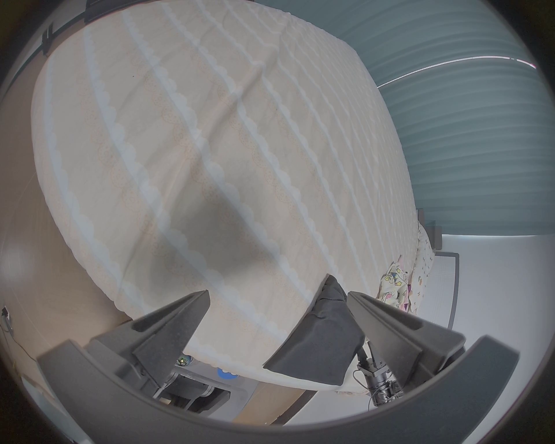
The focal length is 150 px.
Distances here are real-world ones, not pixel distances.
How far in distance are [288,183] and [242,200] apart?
75mm

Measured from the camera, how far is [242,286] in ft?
0.555

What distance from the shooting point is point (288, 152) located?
0.211m

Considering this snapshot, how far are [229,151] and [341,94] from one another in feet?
1.319

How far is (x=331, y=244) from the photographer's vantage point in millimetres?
267

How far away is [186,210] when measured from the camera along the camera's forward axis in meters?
0.136

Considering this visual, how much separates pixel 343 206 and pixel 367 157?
22.2 centimetres

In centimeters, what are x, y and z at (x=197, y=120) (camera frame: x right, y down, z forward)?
(-8.9, -11.4, 13.7)

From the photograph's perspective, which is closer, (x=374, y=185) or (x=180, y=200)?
(x=180, y=200)

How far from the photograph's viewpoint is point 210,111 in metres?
0.144

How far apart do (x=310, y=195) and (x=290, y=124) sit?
4.70 inches

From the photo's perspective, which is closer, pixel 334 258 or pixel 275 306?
pixel 275 306

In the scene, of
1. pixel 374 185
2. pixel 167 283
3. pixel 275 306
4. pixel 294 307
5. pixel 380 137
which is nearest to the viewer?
pixel 167 283

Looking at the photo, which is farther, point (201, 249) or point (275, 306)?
point (275, 306)

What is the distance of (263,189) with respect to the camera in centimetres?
18.8

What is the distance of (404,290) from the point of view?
1.446 ft

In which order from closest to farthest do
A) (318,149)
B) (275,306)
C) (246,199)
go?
1. (246,199)
2. (275,306)
3. (318,149)

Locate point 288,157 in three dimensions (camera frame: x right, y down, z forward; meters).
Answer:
(0.018, -0.094, 0.210)

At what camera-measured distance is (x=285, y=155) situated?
0.208m

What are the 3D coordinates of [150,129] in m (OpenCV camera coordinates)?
(-0.129, -0.094, 0.109)

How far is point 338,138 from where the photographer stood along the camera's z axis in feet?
0.952

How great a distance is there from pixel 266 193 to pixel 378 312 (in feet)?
0.546

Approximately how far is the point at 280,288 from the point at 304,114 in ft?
0.953
